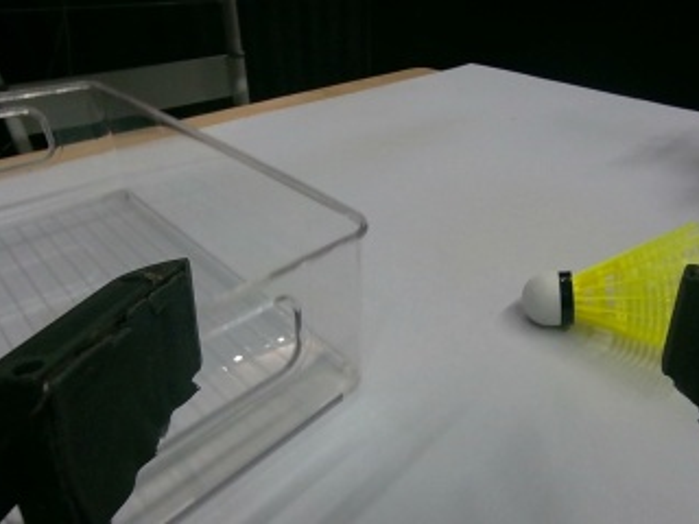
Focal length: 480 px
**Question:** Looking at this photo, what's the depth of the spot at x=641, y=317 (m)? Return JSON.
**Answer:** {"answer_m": 0.210}

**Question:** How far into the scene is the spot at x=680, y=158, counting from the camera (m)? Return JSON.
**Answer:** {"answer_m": 0.420}

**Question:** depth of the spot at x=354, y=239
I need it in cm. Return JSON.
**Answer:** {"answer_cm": 15.7}

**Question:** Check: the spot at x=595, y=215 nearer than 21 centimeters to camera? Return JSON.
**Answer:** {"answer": false}

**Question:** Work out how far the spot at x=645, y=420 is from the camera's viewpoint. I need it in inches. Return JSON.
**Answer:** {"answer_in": 7.4}

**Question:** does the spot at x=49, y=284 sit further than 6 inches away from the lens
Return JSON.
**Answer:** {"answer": true}

